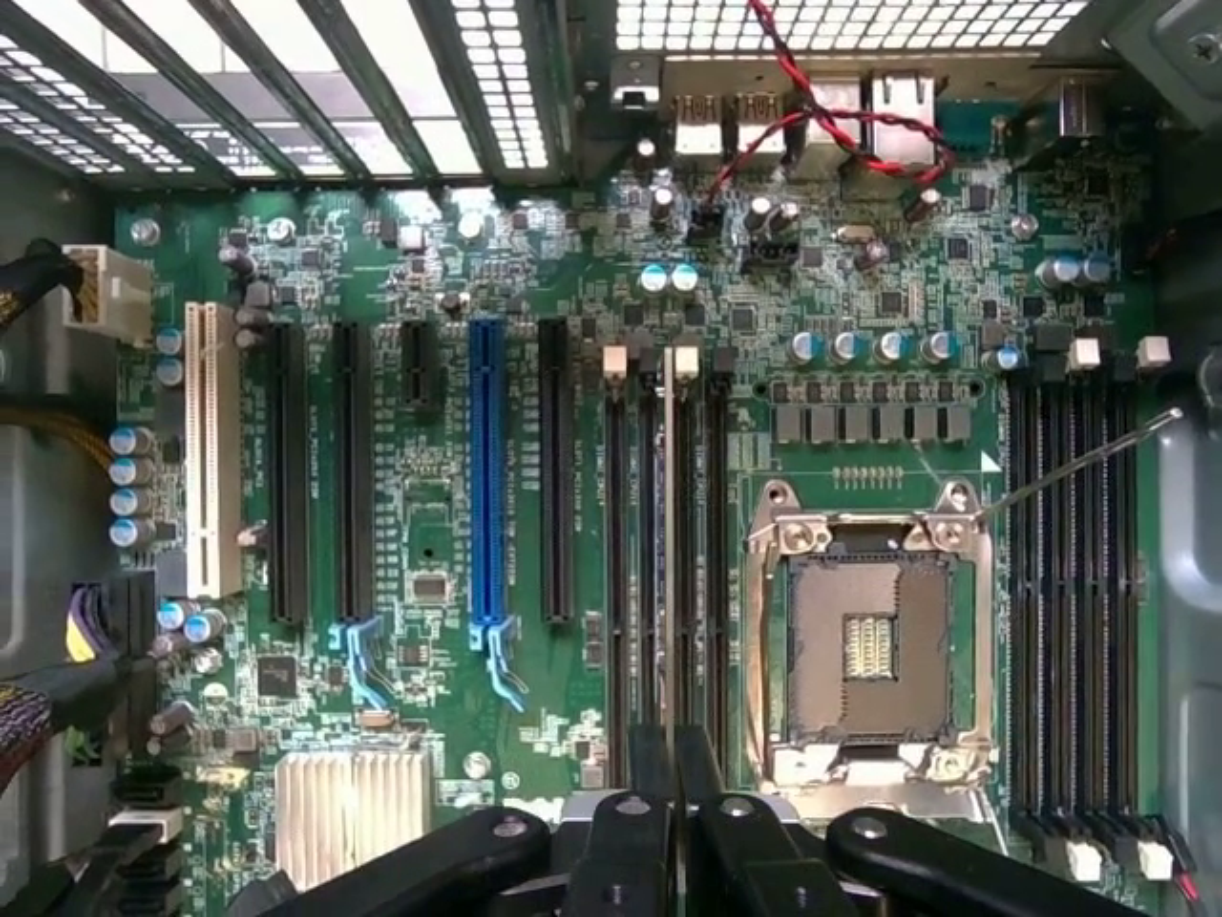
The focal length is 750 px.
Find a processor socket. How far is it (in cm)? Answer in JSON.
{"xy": [869, 648], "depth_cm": 23.1}
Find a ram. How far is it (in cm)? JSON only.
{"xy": [669, 533], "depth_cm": 22.1}
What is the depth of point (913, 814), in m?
0.220
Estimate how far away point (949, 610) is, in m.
0.229
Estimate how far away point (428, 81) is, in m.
0.171
